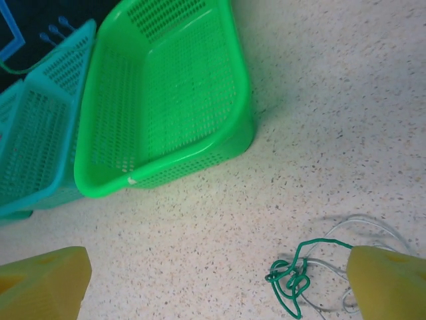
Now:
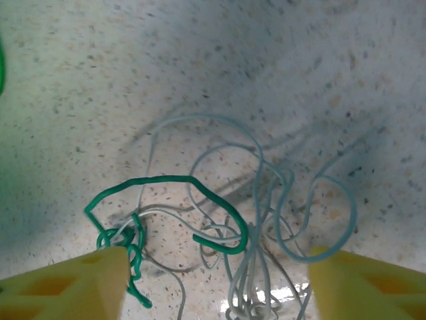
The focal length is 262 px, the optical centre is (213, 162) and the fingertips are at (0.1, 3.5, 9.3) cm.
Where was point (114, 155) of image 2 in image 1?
[303, 220]
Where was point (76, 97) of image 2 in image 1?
[291, 180]
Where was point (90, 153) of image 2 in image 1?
[284, 212]
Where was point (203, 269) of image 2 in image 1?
[338, 314]
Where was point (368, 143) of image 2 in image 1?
out of view
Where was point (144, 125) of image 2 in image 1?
[333, 214]
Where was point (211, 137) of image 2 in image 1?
[377, 239]
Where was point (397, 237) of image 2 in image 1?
out of view
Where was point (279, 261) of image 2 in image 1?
out of view
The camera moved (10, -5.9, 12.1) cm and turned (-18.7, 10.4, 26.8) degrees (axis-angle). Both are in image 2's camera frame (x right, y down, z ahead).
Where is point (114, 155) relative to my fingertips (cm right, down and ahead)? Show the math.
Match in image 1: (303, 220)
Lens distortion: small
Without the rotation = (303, 220) rotated by (18.7, -10.4, -26.8) degrees = (250, 102)
Disparity in x = 250 - 114 = 136 px
Pixels from centre = 250 - 213 = 37 px
Depth = (focal length * move right - pixels from centre * move ahead) / disparity = (262 * 10 - 37 * 12.1) / 136 = (2620 - 447.7) / 136 = 2172.3 / 136 = 16.0 cm
Right of the camera = (x - centre x) * depth / focal length = (114 - 213) * 16.0 / 262 = -6.0 cm
Down from the camera = (y - centre y) * depth / focal length = (155 - 162) * 16.0 / 262 = -0.4 cm
From the fingertips = (right, down, depth) - fingertips = (-6.0, -0.4, 16.0) - (0.1, 3.5, 9.3) = (-6.1, -3.9, 6.7) cm
Is that point where the fingertips would close? no
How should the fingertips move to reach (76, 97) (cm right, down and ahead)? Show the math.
Match in image 1: (291, 180)
Lens distortion: small
Without the rotation = (291, 180) rotated by (18.7, -10.4, -26.8) degrees = (225, 69)
Disparity in x = 225 - 76 = 149 px
Pixels from centre = 225 - 213 = 12 px
Depth = (focal length * move right - pixels from centre * move ahead) / disparity = (262 * 10 - 12 * 12.1) / 149 = (2620 - 145.2) / 149 = 2474.8 / 149 = 16.6 cm
Right of the camera = (x - centre x) * depth / focal length = (76 - 213) * 16.6 / 262 = -8.7 cm
Down from the camera = (y - centre y) * depth / focal length = (97 - 162) * 16.6 / 262 = -4.1 cm
From the fingertips = (right, down, depth) - fingertips = (-8.7, -4.1, 16.6) - (0.1, 3.5, 9.3) = (-8.8, -7.6, 7.3) cm
Is that point where the fingertips would close? no
